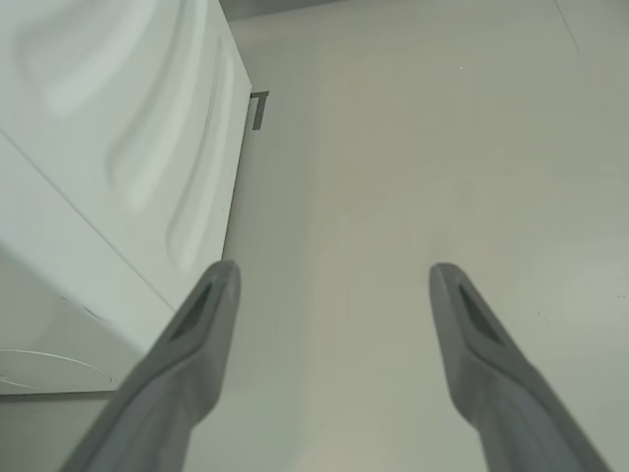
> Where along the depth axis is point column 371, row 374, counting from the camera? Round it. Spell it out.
Forty-three centimetres
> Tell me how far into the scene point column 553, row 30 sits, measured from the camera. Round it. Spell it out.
Sixty-six centimetres
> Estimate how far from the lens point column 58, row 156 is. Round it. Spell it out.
Twenty-nine centimetres
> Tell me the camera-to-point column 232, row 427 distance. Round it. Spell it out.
Forty-three centimetres
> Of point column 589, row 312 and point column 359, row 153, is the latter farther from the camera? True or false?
True
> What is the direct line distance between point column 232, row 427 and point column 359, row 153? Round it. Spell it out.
Thirty-four centimetres
